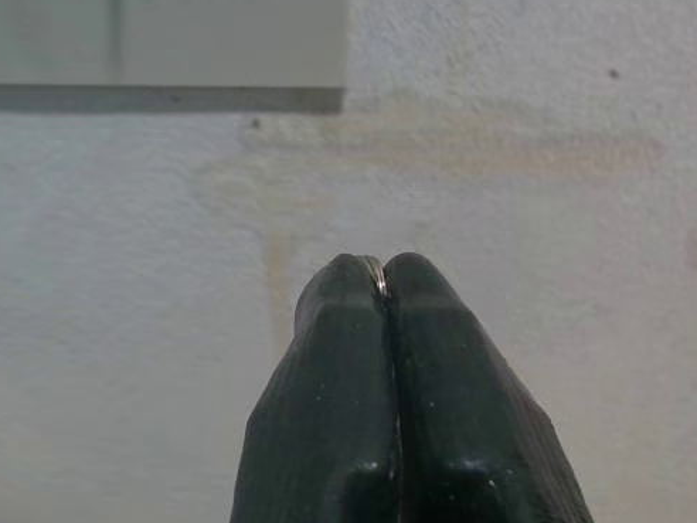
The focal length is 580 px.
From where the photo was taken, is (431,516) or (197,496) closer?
(431,516)

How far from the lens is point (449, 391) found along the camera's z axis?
0.213 feet

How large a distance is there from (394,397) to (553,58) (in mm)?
179

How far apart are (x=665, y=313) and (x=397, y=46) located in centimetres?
16.0

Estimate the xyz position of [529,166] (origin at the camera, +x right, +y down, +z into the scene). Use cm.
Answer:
(7.0, -3.7, 22.5)

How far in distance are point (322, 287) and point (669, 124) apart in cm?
18.6

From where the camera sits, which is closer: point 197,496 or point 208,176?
point 208,176

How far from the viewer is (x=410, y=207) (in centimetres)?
23.6

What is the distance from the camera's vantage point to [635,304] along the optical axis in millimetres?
249

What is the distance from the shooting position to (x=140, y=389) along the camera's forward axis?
292mm

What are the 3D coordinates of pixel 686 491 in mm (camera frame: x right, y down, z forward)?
(167, 114, 293)

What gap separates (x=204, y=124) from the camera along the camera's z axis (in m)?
0.226

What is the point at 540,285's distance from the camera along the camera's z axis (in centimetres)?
24.8

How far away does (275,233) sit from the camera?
24.5 cm

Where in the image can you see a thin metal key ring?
(373, 265)

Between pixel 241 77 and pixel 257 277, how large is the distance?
0.088 meters

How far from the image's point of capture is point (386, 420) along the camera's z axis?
6.3cm
